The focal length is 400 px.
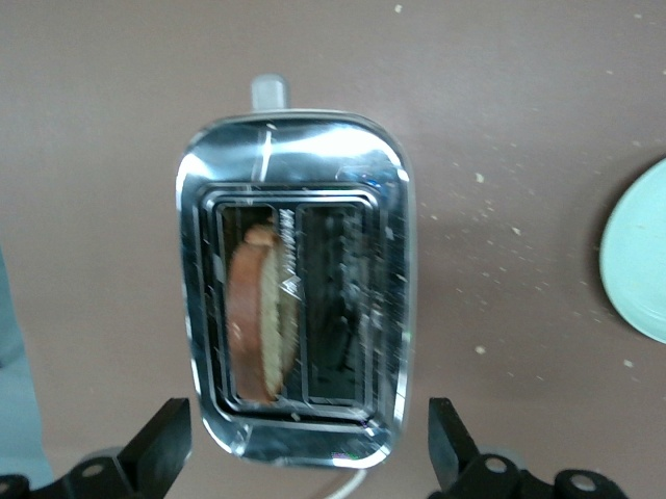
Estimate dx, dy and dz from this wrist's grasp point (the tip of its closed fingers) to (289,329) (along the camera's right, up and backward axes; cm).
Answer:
(-2.0, 1.3, -9.9)

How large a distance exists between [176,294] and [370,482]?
0.333m

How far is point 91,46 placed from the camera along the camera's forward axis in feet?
1.381

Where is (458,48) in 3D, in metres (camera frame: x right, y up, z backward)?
(0.115, 0.193, -0.376)

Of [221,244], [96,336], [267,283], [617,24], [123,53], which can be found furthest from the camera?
[96,336]

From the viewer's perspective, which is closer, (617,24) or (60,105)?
(617,24)

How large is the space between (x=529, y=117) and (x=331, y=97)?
19.1 cm

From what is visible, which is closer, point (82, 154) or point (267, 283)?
point (267, 283)

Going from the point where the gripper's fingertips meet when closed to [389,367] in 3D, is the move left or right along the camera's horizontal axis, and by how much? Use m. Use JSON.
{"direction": "right", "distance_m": 0.045}

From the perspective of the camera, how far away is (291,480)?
517 millimetres

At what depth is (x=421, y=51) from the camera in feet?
1.250

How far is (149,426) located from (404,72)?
36.9 centimetres

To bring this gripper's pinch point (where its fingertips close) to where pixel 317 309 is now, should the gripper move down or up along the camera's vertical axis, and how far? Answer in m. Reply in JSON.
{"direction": "up", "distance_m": 0.027}

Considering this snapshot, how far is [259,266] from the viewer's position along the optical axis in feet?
0.739

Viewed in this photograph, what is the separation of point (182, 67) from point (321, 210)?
0.920ft

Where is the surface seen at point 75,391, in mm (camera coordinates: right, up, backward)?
(-344, -181, -526)

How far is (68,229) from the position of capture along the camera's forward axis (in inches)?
18.63

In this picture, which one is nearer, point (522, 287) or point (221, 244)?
point (221, 244)

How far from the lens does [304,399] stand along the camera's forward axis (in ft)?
0.903

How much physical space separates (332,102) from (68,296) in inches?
15.64

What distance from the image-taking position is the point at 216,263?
10.33 inches

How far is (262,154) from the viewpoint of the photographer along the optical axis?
23.9 cm

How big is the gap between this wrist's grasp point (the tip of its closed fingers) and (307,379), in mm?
110

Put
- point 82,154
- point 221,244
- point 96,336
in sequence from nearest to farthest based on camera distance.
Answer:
1. point 221,244
2. point 82,154
3. point 96,336

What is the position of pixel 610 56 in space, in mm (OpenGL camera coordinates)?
(247, 178, -361)

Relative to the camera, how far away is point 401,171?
0.766 feet

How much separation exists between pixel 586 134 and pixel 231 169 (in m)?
0.334
